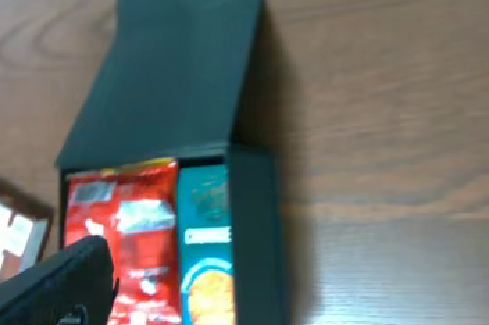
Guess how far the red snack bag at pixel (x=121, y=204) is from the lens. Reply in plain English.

About 412 mm.

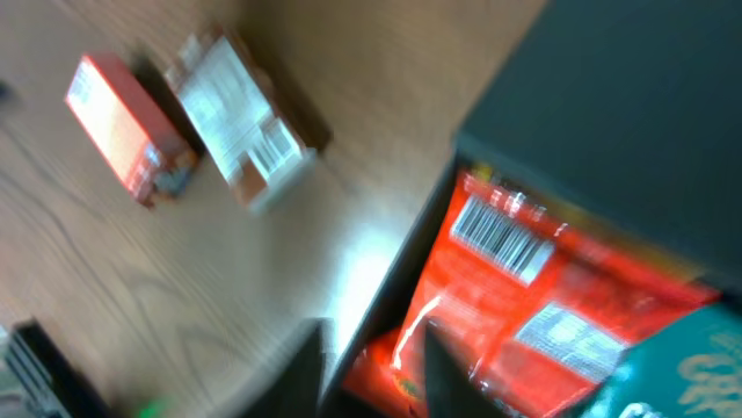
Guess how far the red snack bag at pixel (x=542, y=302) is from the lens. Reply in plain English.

About 169 mm.

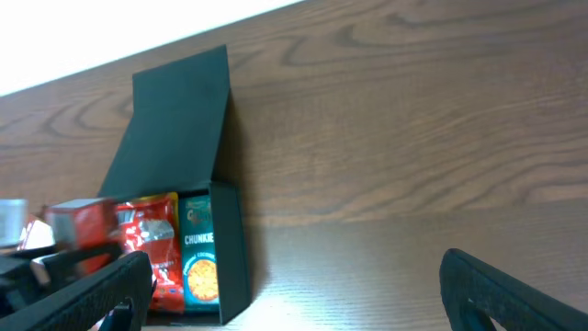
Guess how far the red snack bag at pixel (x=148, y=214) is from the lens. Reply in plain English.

About 431 mm.

